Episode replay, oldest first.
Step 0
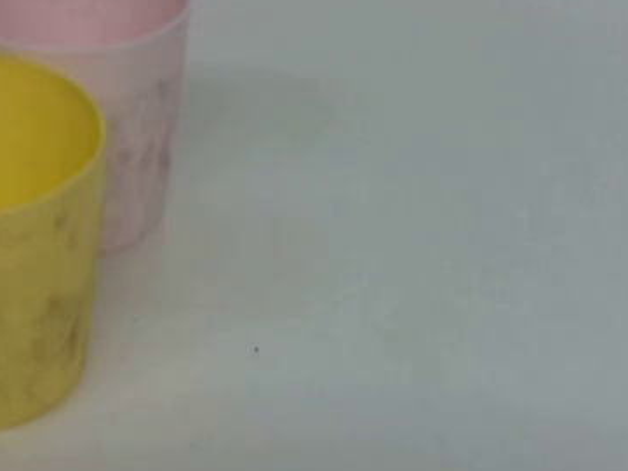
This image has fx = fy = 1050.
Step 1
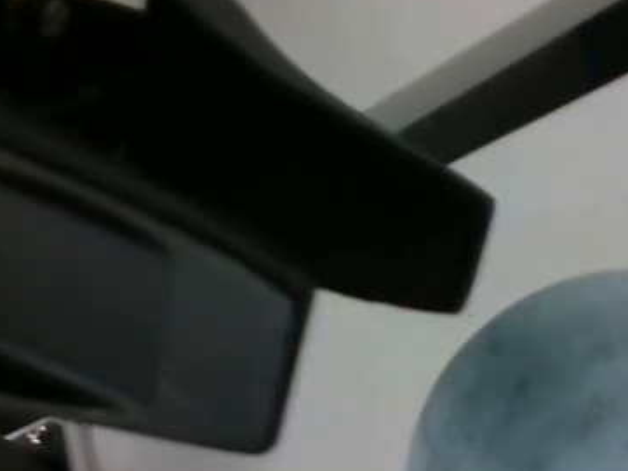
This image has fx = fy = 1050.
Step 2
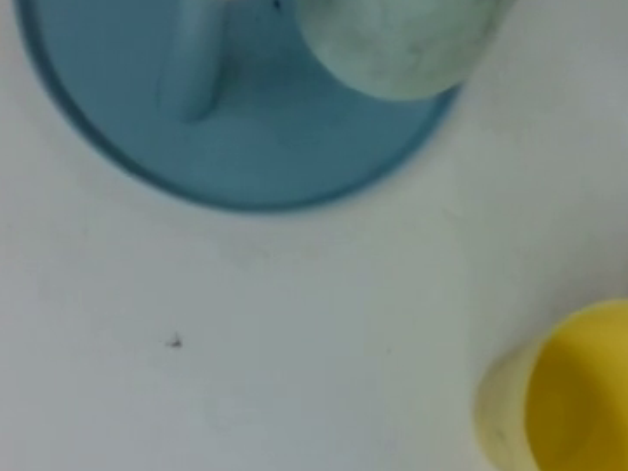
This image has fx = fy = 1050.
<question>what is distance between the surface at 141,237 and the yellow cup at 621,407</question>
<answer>20.1 centimetres or so.</answer>
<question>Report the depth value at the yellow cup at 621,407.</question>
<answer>The depth is 40.9 centimetres.</answer>
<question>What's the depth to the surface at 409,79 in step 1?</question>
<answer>Its depth is about 61.7 centimetres.</answer>
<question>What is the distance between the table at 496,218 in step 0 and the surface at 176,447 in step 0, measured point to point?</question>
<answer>I'd say 16.4 centimetres.</answer>
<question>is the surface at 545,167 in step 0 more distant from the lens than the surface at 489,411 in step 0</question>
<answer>Yep.</answer>
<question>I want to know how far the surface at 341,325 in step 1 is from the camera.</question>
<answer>The camera is 55.4 centimetres from the surface at 341,325 in step 1.</answer>
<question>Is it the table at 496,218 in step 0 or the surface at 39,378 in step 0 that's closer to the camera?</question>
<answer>The surface at 39,378 in step 0 sits closer.</answer>
